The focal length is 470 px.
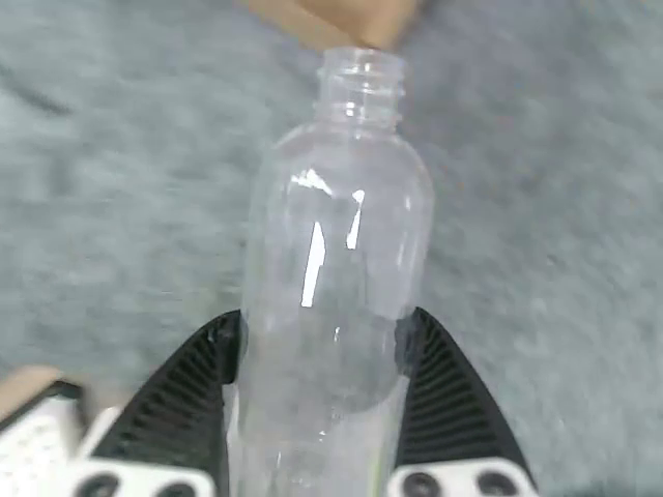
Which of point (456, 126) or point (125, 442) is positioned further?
point (456, 126)

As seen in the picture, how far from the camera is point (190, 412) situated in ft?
0.301

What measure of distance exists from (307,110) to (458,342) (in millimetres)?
140

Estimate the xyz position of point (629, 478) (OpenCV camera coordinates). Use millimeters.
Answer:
(176, 141, 285)

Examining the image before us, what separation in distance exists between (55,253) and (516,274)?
22.0 cm

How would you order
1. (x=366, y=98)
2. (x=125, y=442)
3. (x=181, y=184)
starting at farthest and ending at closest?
(x=181, y=184), (x=366, y=98), (x=125, y=442)

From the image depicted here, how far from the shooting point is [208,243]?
0.217 meters

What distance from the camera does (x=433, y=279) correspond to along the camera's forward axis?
0.772ft

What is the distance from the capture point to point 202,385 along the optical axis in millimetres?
100

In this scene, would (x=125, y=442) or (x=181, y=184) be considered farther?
(x=181, y=184)

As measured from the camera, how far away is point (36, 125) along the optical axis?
0.196m

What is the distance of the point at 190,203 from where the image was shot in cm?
21.2

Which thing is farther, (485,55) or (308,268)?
(485,55)

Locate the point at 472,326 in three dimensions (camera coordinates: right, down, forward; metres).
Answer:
(0.069, 0.041, 0.245)

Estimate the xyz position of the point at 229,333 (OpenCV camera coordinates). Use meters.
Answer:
(-0.028, 0.021, 0.118)

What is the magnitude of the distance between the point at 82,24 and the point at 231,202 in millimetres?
92

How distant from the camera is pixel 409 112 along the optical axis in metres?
0.215

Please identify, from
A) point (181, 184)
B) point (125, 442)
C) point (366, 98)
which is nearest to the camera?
point (125, 442)

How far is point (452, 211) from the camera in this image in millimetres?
229

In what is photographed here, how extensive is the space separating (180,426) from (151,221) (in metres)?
0.143

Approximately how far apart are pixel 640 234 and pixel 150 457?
0.253 meters

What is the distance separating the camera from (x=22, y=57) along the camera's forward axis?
7.49 inches
